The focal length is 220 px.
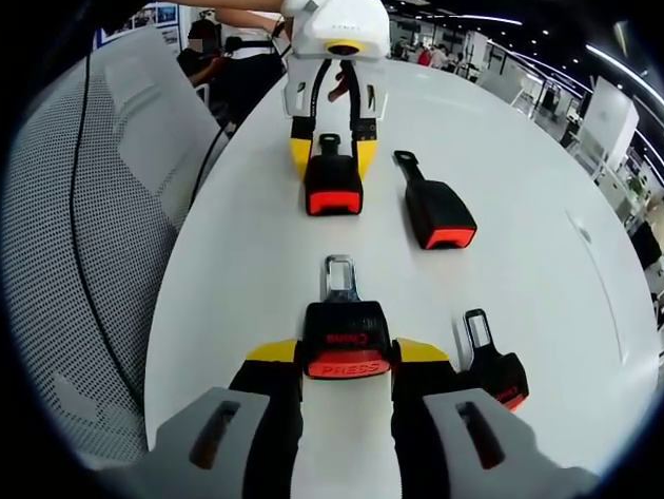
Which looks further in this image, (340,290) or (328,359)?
(340,290)

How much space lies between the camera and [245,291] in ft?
0.551

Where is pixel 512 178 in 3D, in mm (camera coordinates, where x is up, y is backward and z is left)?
(129, -294, -329)

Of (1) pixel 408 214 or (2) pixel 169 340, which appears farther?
(1) pixel 408 214

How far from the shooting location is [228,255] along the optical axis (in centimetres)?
18.8

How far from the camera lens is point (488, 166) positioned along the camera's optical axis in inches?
12.02

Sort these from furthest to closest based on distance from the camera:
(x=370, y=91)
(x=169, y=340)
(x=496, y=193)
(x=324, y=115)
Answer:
(x=324, y=115) → (x=496, y=193) → (x=370, y=91) → (x=169, y=340)

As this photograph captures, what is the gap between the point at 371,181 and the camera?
0.253 metres

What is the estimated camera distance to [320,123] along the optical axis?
348 millimetres

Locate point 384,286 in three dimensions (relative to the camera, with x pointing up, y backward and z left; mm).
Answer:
(-30, -175, -42)

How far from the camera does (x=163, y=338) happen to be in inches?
5.37

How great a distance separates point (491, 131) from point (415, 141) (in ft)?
0.988

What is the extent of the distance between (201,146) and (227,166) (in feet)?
0.178

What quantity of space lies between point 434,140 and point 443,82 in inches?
26.92

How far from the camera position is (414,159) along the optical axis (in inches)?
10.54

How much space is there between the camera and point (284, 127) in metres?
0.347

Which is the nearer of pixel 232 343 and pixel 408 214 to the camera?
pixel 232 343

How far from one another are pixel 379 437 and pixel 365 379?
0.045 metres

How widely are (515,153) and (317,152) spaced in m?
0.465

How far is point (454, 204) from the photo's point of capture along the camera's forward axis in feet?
0.626

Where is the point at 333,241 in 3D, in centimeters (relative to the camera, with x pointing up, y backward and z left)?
(0.8, -20.0, -0.1)

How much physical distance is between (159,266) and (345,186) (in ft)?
0.701

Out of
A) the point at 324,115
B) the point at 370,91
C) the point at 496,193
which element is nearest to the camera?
the point at 370,91
